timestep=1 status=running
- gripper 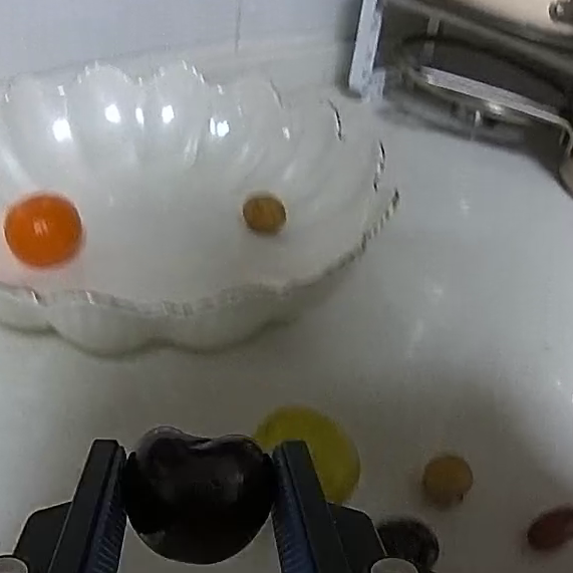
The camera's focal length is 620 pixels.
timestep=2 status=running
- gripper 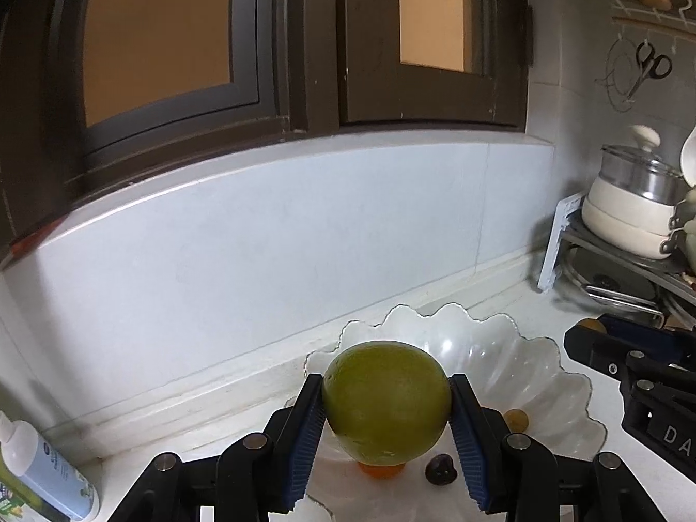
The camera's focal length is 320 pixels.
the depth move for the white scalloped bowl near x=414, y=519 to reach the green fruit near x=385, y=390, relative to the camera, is closer
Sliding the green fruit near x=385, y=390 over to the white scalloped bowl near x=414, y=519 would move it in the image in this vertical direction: down.
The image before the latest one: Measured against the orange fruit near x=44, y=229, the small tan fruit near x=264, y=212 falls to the right in the image.
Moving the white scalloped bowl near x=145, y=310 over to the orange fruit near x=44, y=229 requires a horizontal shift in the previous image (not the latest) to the left.
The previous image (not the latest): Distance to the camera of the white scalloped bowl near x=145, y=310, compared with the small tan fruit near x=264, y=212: closer.
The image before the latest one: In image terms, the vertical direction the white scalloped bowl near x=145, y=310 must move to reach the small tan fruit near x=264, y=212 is up.
